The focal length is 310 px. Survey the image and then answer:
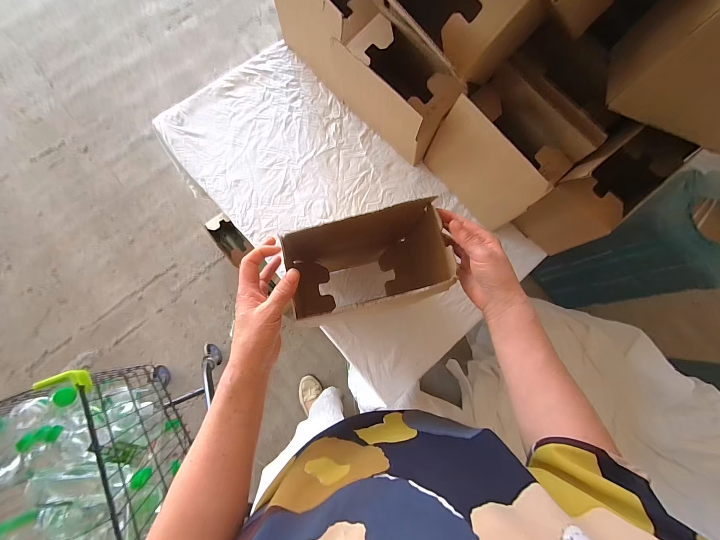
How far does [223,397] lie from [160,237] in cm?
134.7

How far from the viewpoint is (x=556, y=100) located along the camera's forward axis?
0.553m

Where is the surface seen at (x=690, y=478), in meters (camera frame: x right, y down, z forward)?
(0.768, 0.484, 0.712)

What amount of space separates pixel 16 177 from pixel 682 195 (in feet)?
8.461

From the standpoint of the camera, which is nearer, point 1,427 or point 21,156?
point 1,427

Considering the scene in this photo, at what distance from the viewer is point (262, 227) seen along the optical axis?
673mm

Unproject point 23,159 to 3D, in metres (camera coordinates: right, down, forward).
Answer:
(-1.531, -0.505, 1.393)

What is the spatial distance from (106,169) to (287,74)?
3.914 ft

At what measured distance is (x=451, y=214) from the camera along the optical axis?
16.50 inches

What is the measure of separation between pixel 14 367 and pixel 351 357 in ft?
5.043

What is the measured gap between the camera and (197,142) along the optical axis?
2.305 ft

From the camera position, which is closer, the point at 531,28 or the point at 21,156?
the point at 531,28

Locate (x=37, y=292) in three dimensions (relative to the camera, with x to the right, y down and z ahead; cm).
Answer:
(-137.9, 9.7, 130.8)

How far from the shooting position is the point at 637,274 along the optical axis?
1044 mm

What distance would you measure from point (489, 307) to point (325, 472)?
0.263 meters

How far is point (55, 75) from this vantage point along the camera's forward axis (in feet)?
4.799

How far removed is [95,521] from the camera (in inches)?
24.66

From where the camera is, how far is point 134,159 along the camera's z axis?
56.51 inches

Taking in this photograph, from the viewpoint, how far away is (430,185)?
0.729 metres

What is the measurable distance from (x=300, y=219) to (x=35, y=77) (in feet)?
5.914

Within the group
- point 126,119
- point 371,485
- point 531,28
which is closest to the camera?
point 371,485

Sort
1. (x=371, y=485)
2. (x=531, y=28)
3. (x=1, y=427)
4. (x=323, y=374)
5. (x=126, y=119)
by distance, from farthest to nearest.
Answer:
(x=126, y=119), (x=323, y=374), (x=1, y=427), (x=531, y=28), (x=371, y=485)

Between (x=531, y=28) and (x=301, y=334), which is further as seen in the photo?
(x=301, y=334)
